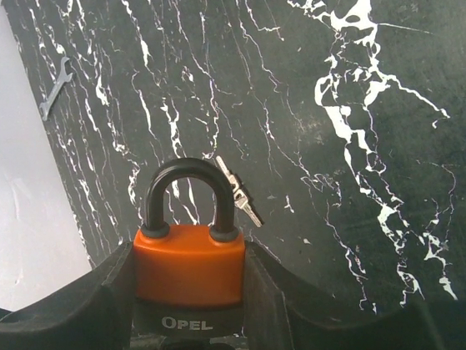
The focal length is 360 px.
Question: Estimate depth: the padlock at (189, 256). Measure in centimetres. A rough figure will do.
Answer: about 13 cm

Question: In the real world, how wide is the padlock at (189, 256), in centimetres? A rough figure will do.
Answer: about 4 cm

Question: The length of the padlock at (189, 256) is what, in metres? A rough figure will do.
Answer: about 0.07 m

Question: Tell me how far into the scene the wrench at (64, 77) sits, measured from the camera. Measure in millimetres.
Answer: about 581 mm

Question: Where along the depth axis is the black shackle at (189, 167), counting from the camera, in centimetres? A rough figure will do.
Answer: about 12 cm

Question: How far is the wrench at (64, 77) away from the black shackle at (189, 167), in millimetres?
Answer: about 539 mm

